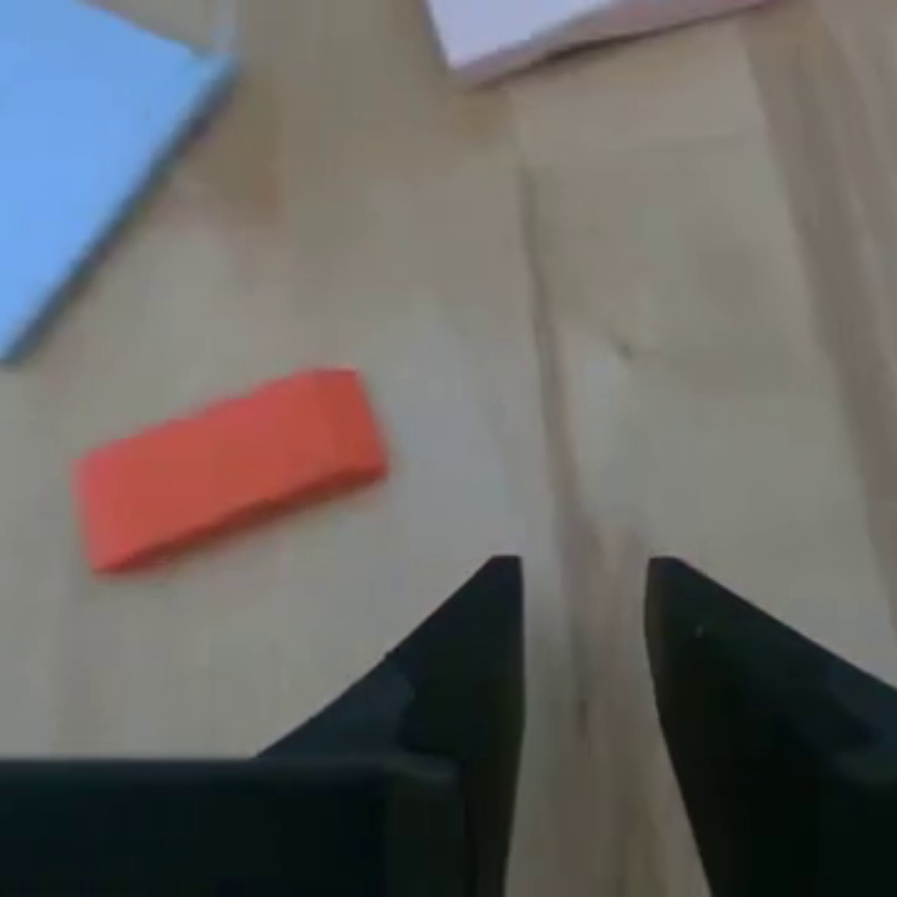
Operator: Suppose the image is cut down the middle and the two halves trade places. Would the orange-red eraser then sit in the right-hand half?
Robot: Yes
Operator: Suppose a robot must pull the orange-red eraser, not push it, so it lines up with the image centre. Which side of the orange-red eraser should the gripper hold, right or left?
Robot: Right
